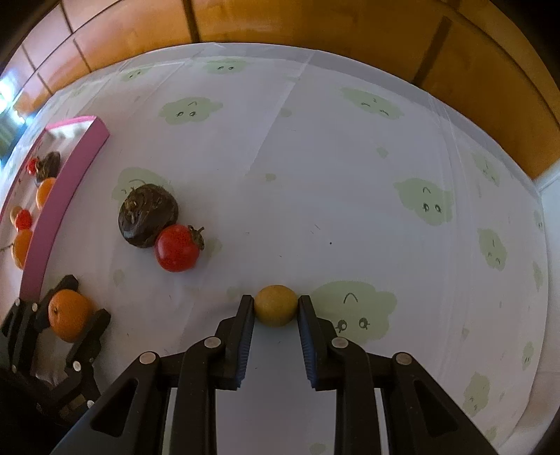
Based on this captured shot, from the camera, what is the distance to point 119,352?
0.107 metres

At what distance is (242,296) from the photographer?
12.4 centimetres

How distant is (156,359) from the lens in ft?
0.206

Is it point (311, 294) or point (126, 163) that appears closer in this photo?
point (311, 294)

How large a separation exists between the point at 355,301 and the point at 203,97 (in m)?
0.230

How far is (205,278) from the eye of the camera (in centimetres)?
12.6

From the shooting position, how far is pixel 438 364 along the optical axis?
0.110m

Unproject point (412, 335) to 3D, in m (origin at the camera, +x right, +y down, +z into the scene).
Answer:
(0.094, 0.063, 0.117)

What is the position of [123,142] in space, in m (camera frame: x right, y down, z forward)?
(-0.154, -0.103, 0.158)

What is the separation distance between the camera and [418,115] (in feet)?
0.588

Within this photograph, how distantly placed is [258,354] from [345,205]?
4.40 inches

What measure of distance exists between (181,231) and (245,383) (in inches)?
3.85

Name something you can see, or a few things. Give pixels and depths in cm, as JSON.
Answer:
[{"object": "small tan round fruit", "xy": [275, 306], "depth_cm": 10.8}]

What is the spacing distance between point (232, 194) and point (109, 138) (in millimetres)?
176

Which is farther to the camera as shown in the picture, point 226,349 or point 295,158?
point 295,158

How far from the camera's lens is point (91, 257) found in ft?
0.411

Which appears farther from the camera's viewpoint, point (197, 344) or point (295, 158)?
point (295, 158)

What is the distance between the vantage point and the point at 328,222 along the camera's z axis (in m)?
0.139
